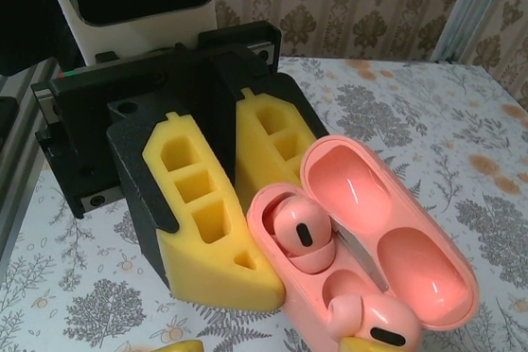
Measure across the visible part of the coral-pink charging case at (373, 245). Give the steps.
Real size ~ 4.8 cm
Edge pixels: (289, 318), (420, 206)
Size in the image = sqrt((420 - 289)**2 + (318 - 206)**2) = 172 px
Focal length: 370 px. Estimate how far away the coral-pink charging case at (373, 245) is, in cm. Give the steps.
Depth = focal length * real size / size in the image = 370 * 4.8 / 172 = 10.3 cm
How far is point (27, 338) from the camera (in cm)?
28.4
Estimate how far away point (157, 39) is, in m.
0.141
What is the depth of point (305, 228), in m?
0.096
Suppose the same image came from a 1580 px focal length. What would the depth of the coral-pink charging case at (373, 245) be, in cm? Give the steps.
Depth = focal length * real size / size in the image = 1580 * 4.8 / 172 = 44.1 cm
